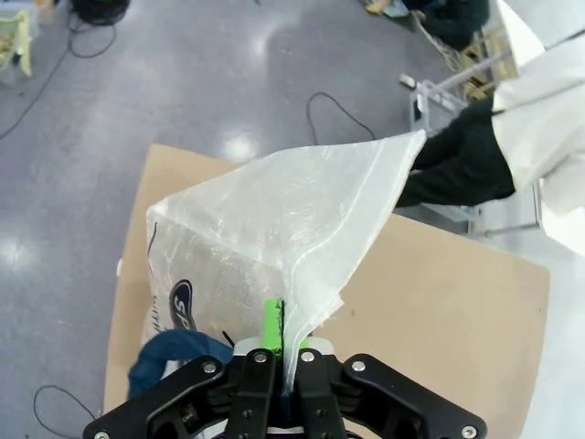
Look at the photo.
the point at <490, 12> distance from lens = 2.0 m.
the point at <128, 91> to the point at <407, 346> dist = 1.4 m.
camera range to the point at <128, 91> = 1.3 m.
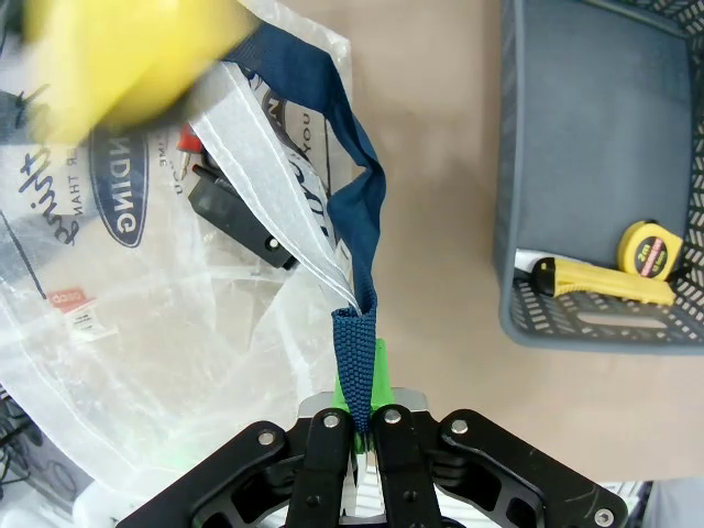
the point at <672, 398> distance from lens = 0.3 m.
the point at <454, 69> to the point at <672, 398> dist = 0.4 m.
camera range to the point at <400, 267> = 0.4 m.
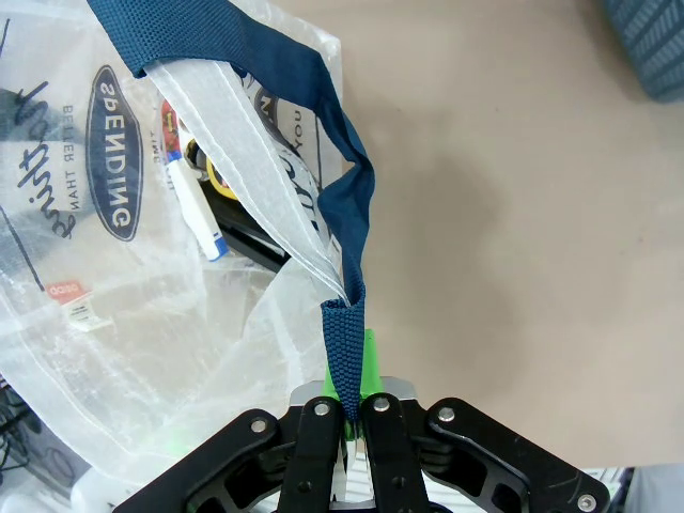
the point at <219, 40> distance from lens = 0.1 m.
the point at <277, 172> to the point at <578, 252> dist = 0.3 m.
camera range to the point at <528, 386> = 0.4 m.
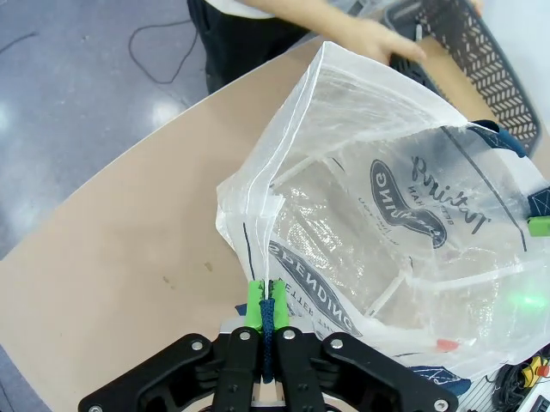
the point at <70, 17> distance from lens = 1.2 m.
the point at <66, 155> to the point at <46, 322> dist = 1.1 m.
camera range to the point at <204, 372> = 0.1 m.
